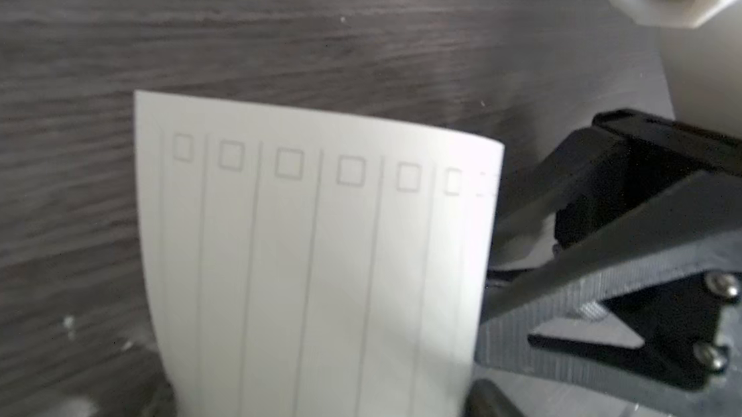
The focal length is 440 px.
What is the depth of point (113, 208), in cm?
8.5
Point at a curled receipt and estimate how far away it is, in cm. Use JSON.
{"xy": [315, 222], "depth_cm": 8.2}
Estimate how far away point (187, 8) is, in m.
0.09
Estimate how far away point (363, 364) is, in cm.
8.5
